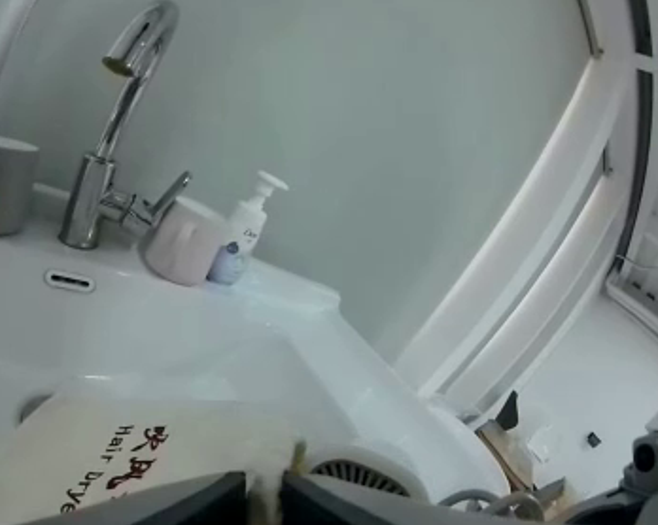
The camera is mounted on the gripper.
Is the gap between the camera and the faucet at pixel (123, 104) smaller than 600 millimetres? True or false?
true

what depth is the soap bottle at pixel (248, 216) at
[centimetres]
38.6

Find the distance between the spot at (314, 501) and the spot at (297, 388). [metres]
0.308

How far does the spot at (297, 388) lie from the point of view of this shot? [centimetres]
35.8

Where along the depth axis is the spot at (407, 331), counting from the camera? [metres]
1.246

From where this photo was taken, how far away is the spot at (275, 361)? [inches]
15.5

